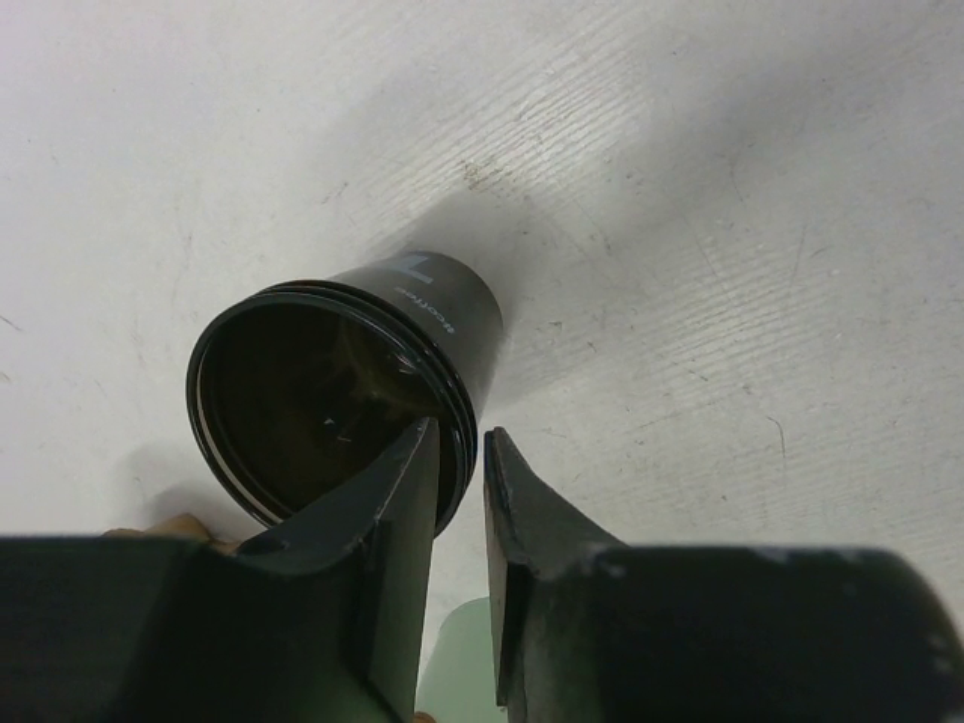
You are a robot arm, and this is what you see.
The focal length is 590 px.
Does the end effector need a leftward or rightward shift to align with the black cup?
Left.
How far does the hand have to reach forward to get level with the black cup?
Approx. 55 millimetres.
